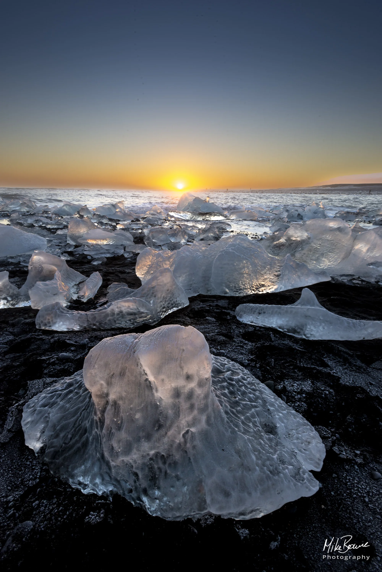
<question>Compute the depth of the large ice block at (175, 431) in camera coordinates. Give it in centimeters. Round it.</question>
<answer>Its depth is about 72 cm.</answer>
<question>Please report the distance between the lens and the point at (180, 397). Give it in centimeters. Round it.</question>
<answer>Roughly 73 cm.</answer>
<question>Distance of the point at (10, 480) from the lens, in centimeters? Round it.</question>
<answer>Looks like 72 cm.</answer>
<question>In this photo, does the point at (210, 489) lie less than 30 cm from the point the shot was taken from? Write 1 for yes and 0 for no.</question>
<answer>0</answer>
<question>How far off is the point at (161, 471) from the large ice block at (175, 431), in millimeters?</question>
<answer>91 mm or so.</answer>
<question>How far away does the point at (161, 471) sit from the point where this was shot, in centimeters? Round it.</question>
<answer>The camera is 70 cm from the point at (161, 471).</answer>
